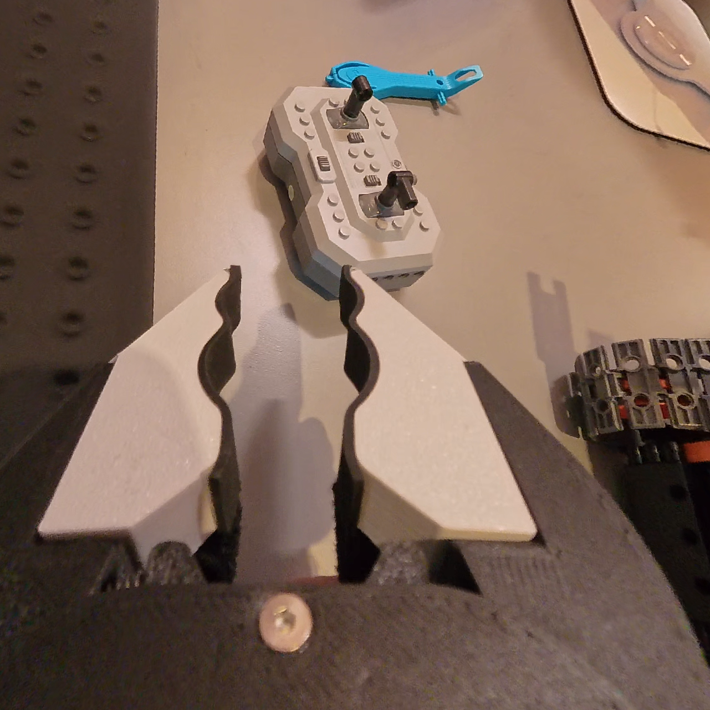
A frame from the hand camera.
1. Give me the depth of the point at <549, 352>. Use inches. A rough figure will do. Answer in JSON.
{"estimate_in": 10}
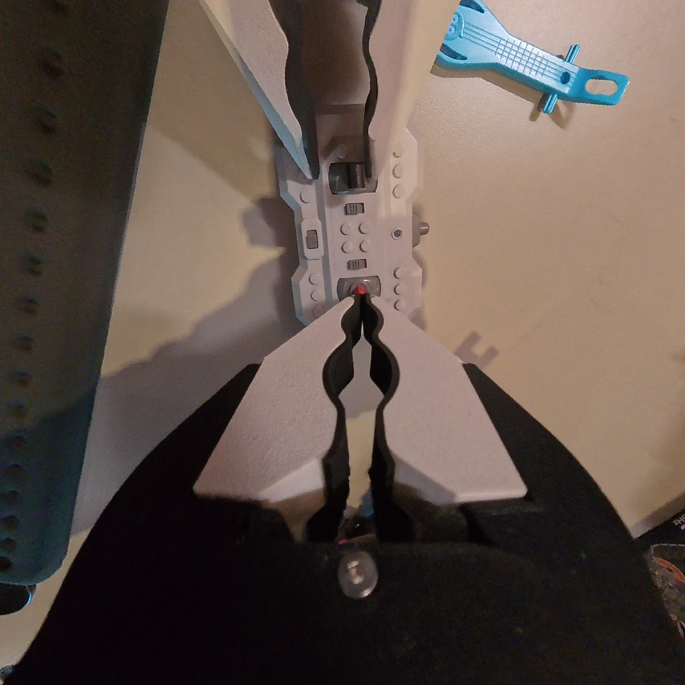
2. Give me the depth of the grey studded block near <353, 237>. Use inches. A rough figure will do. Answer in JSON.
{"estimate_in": 6}
